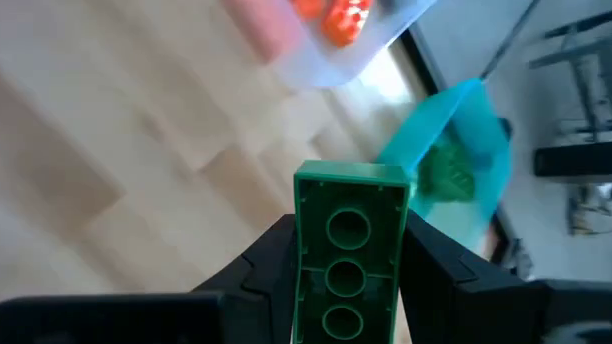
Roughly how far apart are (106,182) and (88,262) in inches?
1.87

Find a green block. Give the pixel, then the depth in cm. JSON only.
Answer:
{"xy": [349, 239], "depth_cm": 9.1}

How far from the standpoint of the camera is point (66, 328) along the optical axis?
3.7 cm

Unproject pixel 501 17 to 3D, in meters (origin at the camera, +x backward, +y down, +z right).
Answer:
(-2.381, -1.160, 1.467)

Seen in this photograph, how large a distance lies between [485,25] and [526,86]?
29.23 inches

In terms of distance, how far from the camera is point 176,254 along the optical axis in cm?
21.9

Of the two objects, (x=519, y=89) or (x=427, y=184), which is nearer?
(x=427, y=184)

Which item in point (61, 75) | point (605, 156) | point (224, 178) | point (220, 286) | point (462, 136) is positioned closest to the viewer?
point (220, 286)

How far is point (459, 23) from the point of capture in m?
2.020

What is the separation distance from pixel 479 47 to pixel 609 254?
3176mm

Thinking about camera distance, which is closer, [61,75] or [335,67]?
[61,75]

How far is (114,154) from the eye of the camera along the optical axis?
200mm

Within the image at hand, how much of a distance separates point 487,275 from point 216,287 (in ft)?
0.174

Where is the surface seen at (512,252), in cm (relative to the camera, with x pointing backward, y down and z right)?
(-48.5, 12.3, 31.5)

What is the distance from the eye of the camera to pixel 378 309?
95 millimetres

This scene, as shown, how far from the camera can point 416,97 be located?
0.384 m

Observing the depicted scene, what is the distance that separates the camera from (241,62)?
253 mm

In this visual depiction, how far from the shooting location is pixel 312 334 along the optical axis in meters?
0.099
